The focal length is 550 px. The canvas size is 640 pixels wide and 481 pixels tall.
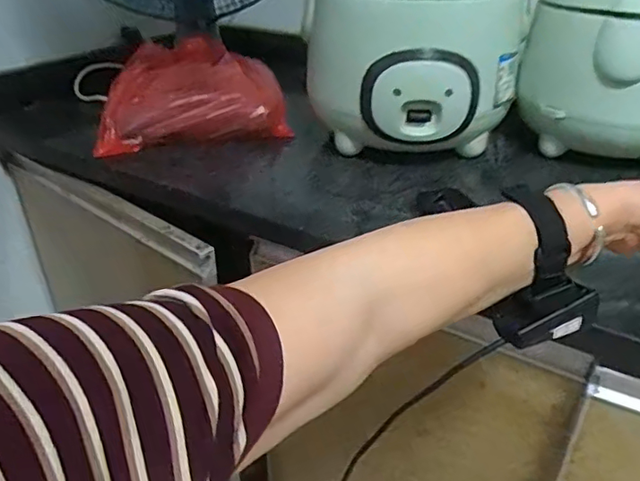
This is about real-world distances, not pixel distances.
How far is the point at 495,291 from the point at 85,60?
2.093 feet

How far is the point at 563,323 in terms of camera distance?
39.0 centimetres

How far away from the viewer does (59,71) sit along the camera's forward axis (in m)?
0.741

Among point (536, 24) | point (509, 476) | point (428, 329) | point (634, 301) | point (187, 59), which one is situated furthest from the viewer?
point (187, 59)

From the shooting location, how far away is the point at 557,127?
0.694 metres

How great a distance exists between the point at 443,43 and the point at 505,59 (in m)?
0.084

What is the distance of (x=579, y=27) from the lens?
2.117 ft

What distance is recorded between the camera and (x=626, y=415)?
19.13 inches

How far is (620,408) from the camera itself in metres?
0.486

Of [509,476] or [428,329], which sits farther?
[509,476]

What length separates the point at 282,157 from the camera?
2.505 feet

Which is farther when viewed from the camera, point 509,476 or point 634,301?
point 509,476

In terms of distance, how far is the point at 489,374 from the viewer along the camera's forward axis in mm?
572

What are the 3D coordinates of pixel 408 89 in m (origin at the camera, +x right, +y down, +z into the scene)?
(0.100, -0.171, 0.624)

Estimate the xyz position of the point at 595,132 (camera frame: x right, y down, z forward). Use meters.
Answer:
(0.332, -0.130, 0.666)

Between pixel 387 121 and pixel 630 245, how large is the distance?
315mm

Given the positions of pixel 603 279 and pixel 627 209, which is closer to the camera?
pixel 627 209

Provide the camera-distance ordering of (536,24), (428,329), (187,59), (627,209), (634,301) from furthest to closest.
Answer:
(187,59) → (536,24) → (634,301) → (627,209) → (428,329)

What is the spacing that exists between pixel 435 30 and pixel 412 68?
0.050 metres

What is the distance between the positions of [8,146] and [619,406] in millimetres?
856

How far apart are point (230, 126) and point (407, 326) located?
0.498 m

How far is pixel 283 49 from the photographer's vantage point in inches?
46.41

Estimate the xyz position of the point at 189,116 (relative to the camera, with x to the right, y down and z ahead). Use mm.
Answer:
(-169, -161, 714)
